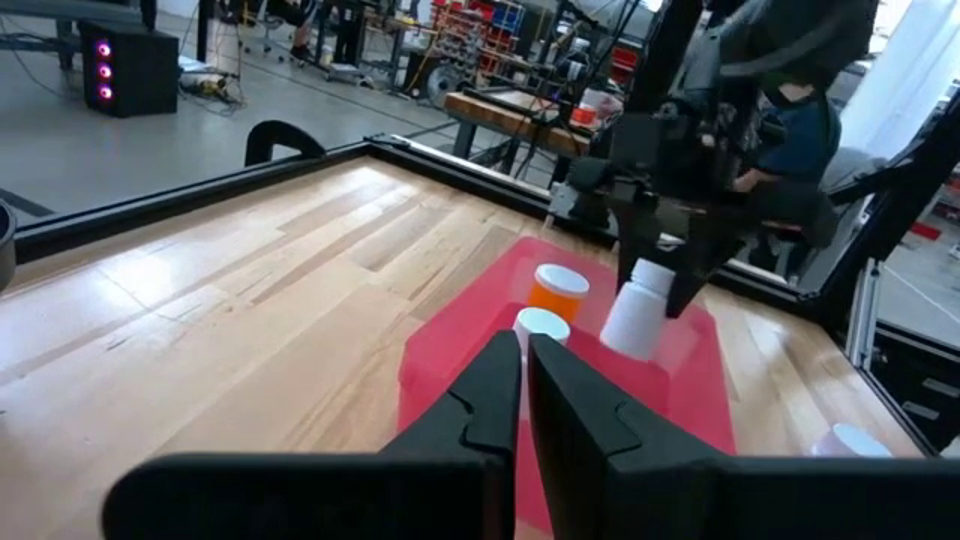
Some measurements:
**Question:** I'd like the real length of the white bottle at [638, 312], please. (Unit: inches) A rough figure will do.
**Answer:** About 3 in.

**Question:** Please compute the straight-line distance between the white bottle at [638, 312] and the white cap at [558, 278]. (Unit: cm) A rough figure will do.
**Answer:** They're about 7 cm apart.

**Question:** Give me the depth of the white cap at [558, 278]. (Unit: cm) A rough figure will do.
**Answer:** That's 40 cm.

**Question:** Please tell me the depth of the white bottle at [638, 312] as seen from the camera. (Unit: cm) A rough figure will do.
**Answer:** Looks like 35 cm.

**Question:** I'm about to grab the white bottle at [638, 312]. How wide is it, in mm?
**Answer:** Around 37 mm across.

